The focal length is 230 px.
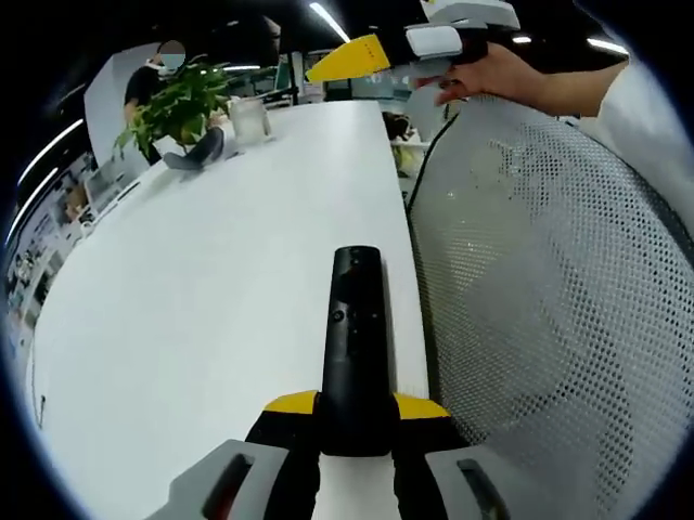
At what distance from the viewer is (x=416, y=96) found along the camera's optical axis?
3.290 feet

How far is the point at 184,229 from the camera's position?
250mm

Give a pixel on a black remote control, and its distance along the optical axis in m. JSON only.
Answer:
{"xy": [355, 347], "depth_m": 0.115}

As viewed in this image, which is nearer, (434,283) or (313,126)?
(434,283)

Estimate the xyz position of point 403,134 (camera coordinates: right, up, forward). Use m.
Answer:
(0.223, 0.720, 0.976)

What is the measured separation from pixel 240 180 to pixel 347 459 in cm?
40.7

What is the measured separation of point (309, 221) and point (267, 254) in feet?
0.196

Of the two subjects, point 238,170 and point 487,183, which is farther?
point 238,170

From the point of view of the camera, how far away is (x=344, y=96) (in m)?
4.567

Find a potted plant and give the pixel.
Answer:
(174,108)

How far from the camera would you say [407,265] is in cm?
18.9

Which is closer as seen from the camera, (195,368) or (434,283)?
(195,368)

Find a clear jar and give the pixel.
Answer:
[249, 117]

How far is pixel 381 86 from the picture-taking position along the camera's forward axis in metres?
4.353

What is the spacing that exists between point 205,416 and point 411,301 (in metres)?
0.172

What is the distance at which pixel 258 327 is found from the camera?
15.6 cm

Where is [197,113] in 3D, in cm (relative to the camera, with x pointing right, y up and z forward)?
(-40.0, 40.9, 34.7)

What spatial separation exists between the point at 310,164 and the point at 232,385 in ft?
1.140

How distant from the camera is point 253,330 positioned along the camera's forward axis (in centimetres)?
15.4

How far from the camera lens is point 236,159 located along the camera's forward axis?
413 millimetres
